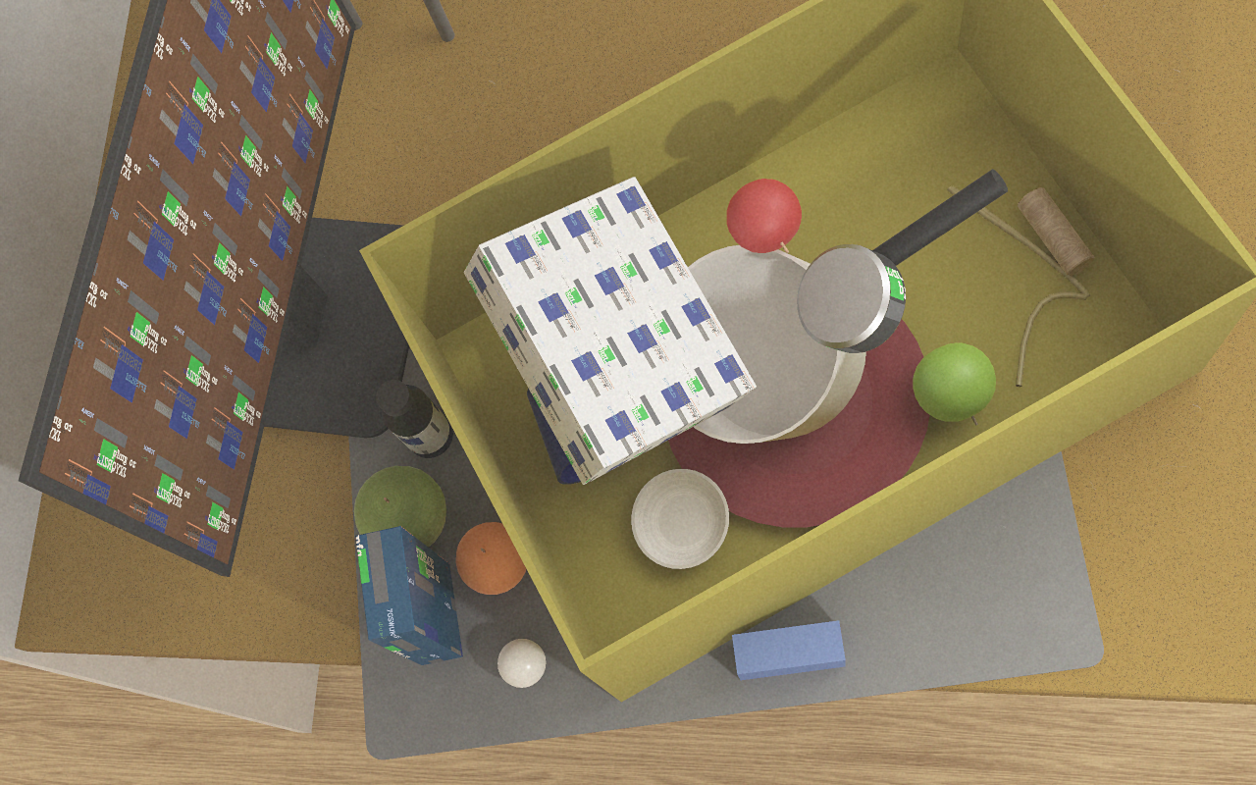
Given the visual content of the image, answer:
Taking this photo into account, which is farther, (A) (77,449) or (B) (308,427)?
(B) (308,427)

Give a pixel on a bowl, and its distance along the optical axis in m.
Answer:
(680, 518), 1.339 m

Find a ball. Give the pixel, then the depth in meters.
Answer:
(521,662), 1.288 meters

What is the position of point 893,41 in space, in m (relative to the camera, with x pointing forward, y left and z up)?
(1.374, -0.247, 0.327)

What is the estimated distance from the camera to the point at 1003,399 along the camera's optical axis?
1341mm

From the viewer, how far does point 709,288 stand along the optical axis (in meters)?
1.350

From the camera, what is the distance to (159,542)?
114.7 cm

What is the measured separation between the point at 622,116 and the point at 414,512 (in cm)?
39.3

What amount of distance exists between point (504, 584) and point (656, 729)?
0.889 metres

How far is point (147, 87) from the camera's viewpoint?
105.8 centimetres

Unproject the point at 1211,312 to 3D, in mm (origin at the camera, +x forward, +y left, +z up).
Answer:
(1120, -443, 61)

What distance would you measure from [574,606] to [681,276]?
0.305 metres

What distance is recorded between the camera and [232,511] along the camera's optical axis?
1269 mm

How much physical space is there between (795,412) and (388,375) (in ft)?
1.295

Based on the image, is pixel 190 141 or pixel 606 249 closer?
pixel 190 141

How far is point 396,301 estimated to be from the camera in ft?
4.038

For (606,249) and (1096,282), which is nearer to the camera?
(606,249)

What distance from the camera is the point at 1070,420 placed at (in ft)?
3.984

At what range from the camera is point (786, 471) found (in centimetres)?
134.4
